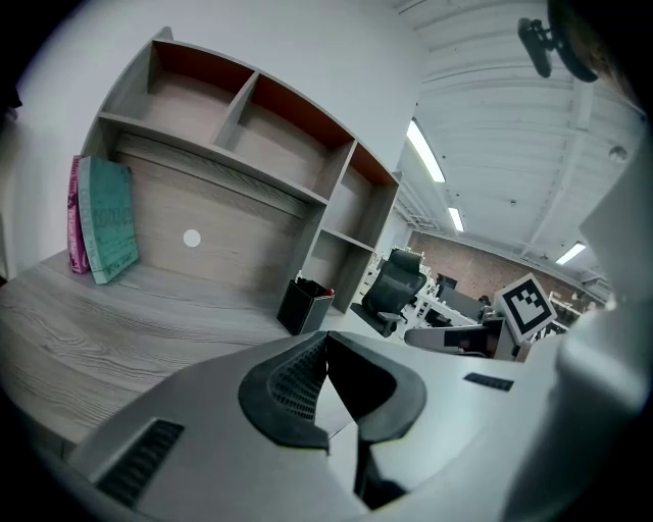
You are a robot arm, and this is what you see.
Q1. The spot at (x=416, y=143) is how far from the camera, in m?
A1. Close to 1.467 m.

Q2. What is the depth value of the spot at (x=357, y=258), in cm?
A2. 59.9 cm.

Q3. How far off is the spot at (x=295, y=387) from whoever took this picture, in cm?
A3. Looks like 6.9 cm.

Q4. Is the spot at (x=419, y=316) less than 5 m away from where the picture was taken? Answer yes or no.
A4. yes

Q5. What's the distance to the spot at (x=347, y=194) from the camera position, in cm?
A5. Roughly 56.1 cm from the viewpoint.

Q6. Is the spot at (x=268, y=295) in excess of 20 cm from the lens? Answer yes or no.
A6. yes

